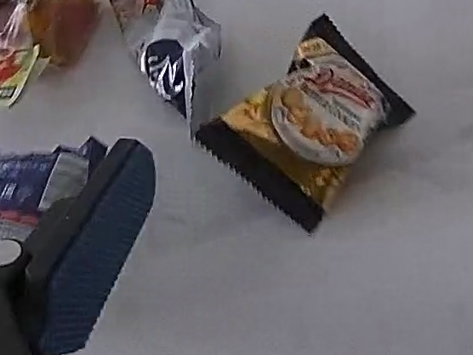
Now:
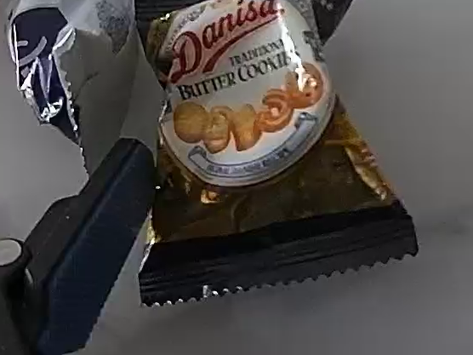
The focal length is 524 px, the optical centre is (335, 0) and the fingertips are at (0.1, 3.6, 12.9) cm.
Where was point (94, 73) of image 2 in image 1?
[203, 69]
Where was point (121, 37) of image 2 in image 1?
[218, 51]
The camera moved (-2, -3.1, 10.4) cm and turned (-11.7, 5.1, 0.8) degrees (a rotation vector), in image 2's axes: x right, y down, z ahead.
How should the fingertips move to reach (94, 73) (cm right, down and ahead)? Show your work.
Match in image 1: (203, 69)
Lens distortion: significant, but it mostly cancels in the depth
Without the rotation = (203, 69) rotated by (11.7, -5.1, -0.8) degrees = (153, -36)
Parallax in y = -36 - 73 = -109 px
Pixels from centre = -36 - 0 = -36 px
Depth = (focal length · move down - pixels from centre · move ahead) / parallax = (524 · (-3.1) - (-36) · 10.4) / (-109) = (-1624.4 - (-374.4)) / (-109) = -1250 / (-109) = 11.5 cm
Right of the camera ≈ -5.7 cm
Down from the camera ≈ 1.7 cm
From the fingertips = (right, down, depth) - fingertips = (-5.7, 1.7, 11.5) - (0.1, 3.6, 12.9) = (-5.8, -1.9, -1.4) cm
Between the fingers? no
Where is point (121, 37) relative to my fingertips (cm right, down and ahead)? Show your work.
Match in image 1: (218, 51)
Lens distortion: significant, but it mostly cancels in the depth
Without the rotation = (218, 51) rotated by (11.7, -5.1, -0.8) degrees = (168, -55)
Parallax in y = -55 - 37 = -92 px
Pixels from centre = -55 - 0 = -55 px
Depth = (focal length · move down - pixels from centre · move ahead) / parallax = (524 · (-3.1) - (-55) · 10.4) / (-92) = (-1624.4 - (-572)) / (-92) = -1052.4 / (-92) = 11.4 cm
Right of the camera ≈ -5.0 cm
Down from the camera ≈ 0.8 cm
From the fingertips = (right, down, depth) - fingertips = (-5.0, 0.8, 11.4) - (0.1, 3.6, 12.9) = (-5.1, -2.8, -1.5) cm
Between the fingers? no
